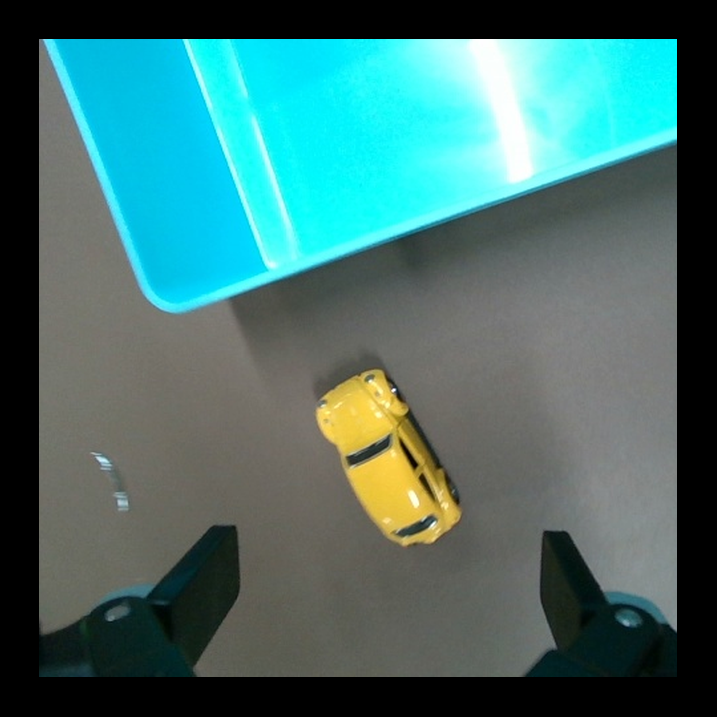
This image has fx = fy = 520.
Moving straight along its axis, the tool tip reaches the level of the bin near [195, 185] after 10cm.
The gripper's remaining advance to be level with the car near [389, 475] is 11cm.
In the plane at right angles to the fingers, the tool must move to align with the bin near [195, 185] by 10cm to the left and 14cm up.
